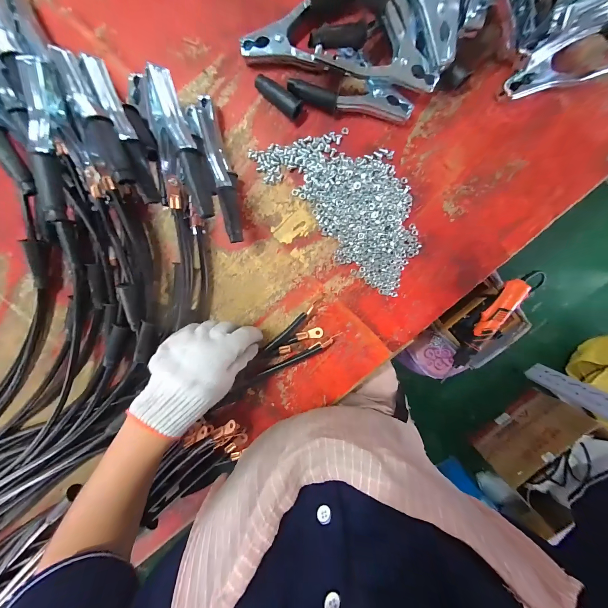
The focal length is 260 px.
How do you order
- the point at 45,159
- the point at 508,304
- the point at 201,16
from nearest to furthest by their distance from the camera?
the point at 45,159 → the point at 201,16 → the point at 508,304

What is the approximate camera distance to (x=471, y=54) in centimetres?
31.9

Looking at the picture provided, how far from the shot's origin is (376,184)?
328 mm

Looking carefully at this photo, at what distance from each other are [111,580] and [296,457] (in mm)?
178

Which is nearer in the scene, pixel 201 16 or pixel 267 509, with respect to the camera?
pixel 267 509

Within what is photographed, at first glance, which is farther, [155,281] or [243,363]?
[155,281]

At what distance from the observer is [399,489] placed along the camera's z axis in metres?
0.186

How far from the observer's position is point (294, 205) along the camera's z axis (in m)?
0.345

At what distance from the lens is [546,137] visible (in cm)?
33.0

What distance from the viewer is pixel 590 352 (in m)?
1.175

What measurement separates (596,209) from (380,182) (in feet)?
4.185

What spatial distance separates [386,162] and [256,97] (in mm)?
180

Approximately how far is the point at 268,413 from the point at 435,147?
428 millimetres

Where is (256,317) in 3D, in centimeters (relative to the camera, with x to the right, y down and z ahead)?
(-6.6, 1.9, 36.9)

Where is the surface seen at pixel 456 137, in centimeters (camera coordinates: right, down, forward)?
(19.1, -20.9, 33.1)

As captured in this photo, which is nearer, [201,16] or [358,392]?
[201,16]

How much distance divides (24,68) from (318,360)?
0.434m

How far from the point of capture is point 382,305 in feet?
1.194

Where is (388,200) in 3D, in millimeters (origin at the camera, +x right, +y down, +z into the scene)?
(106, -130, 330)

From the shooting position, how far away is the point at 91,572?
0.716 feet

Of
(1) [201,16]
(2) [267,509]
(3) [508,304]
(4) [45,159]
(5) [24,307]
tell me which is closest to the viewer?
(2) [267,509]

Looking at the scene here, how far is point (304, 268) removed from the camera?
35.9cm

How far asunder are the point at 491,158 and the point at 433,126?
86 mm
